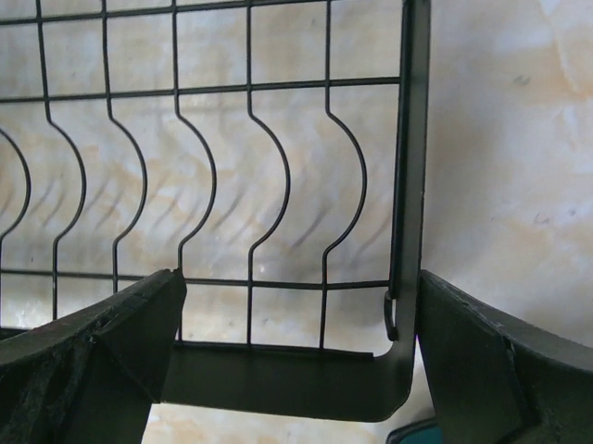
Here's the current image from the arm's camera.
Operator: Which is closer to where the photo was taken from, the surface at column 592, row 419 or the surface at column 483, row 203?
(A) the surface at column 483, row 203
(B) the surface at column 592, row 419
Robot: B
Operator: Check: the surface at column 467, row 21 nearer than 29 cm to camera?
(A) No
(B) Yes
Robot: B
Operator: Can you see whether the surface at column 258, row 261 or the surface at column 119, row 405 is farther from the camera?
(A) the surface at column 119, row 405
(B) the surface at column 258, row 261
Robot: B
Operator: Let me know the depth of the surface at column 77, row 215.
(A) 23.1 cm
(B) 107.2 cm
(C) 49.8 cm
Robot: A
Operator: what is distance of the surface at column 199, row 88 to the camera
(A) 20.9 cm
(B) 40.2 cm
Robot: A
